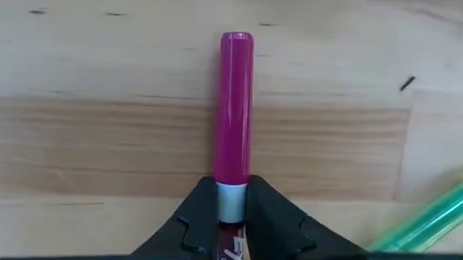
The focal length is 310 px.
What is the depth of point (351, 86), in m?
0.10
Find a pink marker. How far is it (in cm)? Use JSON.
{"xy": [232, 106], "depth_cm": 9.1}
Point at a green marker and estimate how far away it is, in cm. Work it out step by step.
Position in the image: (433, 216)
Opposite edges: (429, 205), (447, 231)
Size in pixels = √((447 - 429)² + (231 - 205)²) = 32 px
Actual size ≈ 1.1 cm
Depth = focal length · actual size / size in pixels = 310 · 1.1 / 32 = 10.7 cm
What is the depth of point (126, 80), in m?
0.09
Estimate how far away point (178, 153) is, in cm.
9.7
